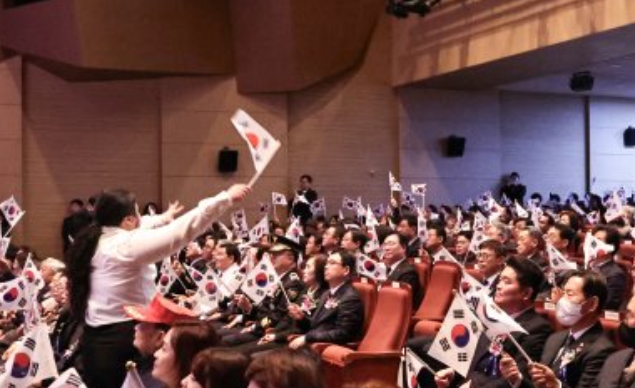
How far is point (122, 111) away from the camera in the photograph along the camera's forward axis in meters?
16.4

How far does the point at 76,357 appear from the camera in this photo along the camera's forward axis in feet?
17.3

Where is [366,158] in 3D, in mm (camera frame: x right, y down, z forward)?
(887, -635, 17303)

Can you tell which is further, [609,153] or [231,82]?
[609,153]

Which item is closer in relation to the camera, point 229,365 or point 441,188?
point 229,365

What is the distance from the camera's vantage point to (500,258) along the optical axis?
669 centimetres

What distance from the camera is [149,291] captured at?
479 centimetres

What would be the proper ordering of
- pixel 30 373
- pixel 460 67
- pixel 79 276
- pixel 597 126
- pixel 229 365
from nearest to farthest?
pixel 229 365, pixel 30 373, pixel 79 276, pixel 460 67, pixel 597 126

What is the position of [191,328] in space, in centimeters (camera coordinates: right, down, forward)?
(-50, 54, 390)

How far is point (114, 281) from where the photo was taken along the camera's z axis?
463 centimetres

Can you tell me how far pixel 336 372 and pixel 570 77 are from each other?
12.1 meters

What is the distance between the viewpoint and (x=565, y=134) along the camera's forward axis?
1969 cm

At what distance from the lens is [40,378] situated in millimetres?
3957

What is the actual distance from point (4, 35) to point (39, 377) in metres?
12.8

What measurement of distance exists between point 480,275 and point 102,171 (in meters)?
10.6

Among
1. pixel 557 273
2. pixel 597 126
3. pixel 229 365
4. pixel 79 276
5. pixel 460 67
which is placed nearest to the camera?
pixel 229 365

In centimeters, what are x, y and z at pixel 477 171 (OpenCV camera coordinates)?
(301, -42, 1815)

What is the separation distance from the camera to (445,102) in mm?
17774

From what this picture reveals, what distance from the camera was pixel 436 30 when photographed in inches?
623

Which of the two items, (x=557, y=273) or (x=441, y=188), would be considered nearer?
(x=557, y=273)

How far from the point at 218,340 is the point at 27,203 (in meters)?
12.7

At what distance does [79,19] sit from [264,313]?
25.8 feet

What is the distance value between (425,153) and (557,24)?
5.35 metres
